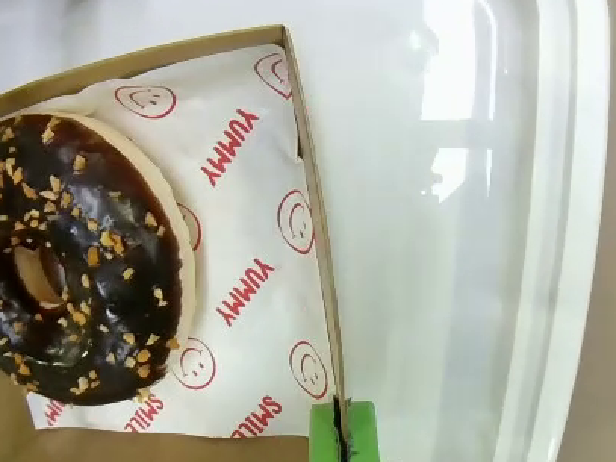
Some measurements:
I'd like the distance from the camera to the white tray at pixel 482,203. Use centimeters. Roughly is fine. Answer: 15 cm, roughly.
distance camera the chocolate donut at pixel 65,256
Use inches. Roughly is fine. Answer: 5 in.
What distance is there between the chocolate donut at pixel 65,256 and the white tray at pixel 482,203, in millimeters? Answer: Straight line: 117 mm.
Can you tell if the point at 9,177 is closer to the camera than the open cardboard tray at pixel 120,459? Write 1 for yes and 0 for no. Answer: 1
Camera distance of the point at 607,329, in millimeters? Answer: The depth is 157 mm.
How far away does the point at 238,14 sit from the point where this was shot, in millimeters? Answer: I'd say 154 mm.
